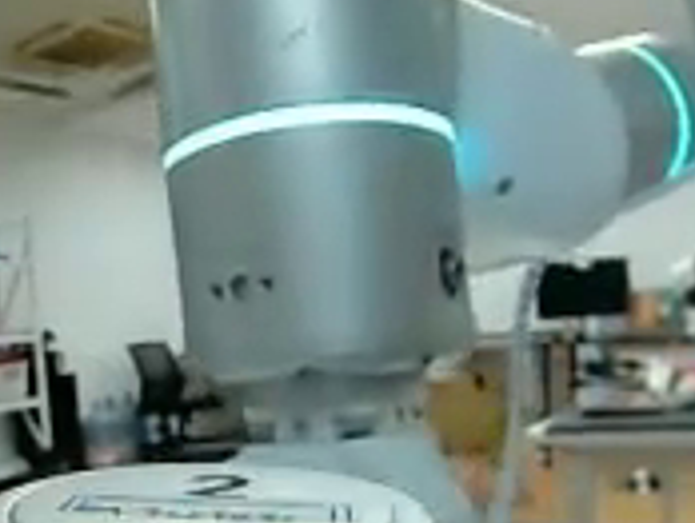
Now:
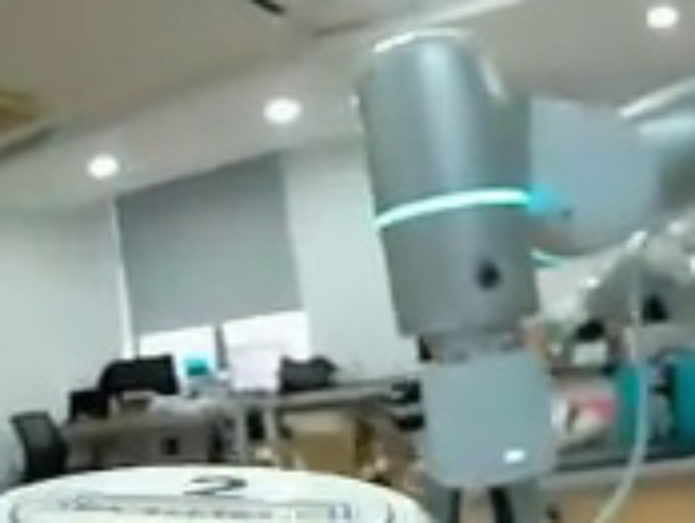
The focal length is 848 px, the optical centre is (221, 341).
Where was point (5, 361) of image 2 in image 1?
[129, 288]
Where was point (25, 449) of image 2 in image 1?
[142, 377]
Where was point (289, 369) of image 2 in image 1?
hidden
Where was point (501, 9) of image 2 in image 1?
out of view
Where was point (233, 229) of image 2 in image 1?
hidden
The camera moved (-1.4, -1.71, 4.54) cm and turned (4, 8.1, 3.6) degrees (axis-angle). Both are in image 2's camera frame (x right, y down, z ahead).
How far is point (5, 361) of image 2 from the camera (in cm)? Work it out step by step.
Same point in image 1: (129, 288)
Lens distortion: small
Corrected for the turn = (129, 288) rotated by (-4, -8.1, -3.6) degrees = (4, 357)
Parallax in y = 357 - 361 = -4 px, too small to triangulate
Estimated depth ~ 574.0 cm
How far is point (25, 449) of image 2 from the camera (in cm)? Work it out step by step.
Same point in image 1: (142, 377)
Lens distortion: small
Corrected for the turn = (142, 377) rotated by (-4, -8.1, -3.6) degrees = (22, 447)
Parallax in x = 22 - 25 = -3 px, too small to triangulate
Estimated depth ~ 563.8 cm
